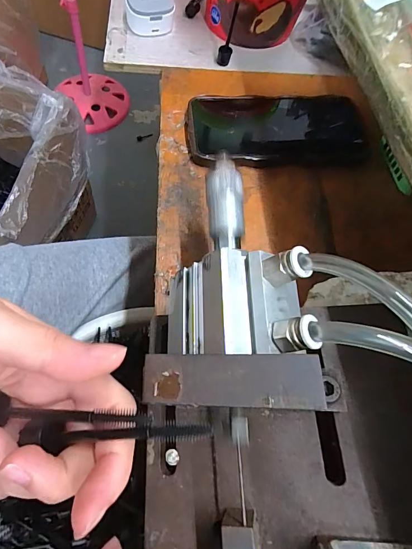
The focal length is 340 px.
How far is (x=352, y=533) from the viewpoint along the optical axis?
18.3 cm

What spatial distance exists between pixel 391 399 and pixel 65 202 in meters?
0.611

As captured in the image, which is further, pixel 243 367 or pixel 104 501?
pixel 243 367

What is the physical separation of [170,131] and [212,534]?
29.5cm

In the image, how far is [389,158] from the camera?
32.5 cm

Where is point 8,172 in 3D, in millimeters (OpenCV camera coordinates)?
(-575, -298, 870)

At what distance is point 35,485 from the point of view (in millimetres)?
126

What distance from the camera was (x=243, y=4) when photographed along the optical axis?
0.327 m

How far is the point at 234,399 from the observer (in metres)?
0.141

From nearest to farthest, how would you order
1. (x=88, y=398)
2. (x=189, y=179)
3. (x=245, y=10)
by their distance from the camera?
1. (x=88, y=398)
2. (x=189, y=179)
3. (x=245, y=10)

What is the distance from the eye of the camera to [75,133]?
0.607m

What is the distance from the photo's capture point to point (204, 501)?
193 mm

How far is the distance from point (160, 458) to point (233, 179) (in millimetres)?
169

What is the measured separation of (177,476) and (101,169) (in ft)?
3.551

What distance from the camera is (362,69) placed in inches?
7.69

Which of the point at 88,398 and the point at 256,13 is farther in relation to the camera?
the point at 256,13

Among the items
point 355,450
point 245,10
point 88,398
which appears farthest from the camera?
point 245,10

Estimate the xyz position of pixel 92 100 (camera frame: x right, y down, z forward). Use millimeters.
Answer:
(-435, -654, 1141)

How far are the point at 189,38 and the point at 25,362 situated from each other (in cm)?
40.0

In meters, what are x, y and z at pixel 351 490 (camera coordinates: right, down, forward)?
(0.066, 0.101, 0.188)

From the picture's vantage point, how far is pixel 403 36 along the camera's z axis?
0.186m

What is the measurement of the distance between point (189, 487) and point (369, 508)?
0.086 metres

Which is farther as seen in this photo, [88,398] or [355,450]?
[355,450]
